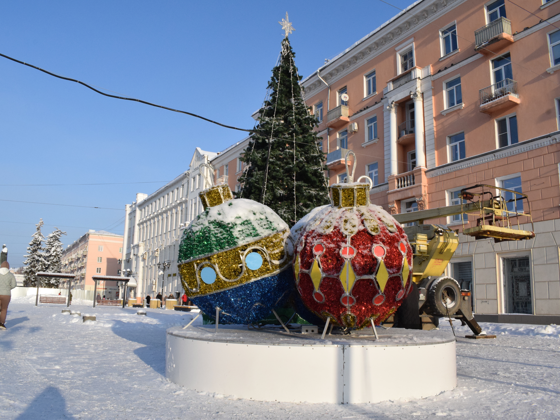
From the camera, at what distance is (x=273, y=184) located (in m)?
14.5

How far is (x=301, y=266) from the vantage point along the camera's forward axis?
569 cm

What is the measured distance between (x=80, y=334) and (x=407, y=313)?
8405mm

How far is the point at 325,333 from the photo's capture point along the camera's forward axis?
5799mm

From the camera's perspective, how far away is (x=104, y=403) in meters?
4.73

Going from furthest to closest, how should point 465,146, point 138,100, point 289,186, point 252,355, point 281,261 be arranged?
point 465,146 → point 289,186 → point 138,100 → point 281,261 → point 252,355

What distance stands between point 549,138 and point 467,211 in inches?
311

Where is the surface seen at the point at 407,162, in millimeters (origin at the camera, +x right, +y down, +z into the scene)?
(6948, -2618, 25099)

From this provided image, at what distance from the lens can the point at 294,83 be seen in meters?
16.0

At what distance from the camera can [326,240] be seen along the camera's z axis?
217 inches

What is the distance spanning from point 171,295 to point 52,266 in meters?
36.9

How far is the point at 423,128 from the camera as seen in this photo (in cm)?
2375

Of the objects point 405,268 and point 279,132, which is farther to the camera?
point 279,132

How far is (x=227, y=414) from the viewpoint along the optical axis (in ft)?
14.5

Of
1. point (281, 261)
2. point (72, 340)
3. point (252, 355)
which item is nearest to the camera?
point (252, 355)

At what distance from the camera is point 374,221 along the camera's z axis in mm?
5591

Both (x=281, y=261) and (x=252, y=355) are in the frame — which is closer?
(x=252, y=355)

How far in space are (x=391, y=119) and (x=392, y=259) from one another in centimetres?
2112

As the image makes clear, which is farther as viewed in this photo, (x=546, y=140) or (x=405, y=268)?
(x=546, y=140)

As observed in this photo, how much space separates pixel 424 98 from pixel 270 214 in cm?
1995

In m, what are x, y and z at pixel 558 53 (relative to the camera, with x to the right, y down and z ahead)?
(11.19, -6.30, 18.58)

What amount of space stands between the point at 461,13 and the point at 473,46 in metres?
1.94

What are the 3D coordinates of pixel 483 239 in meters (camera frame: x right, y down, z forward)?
(8.19, 1.17, 18.51)
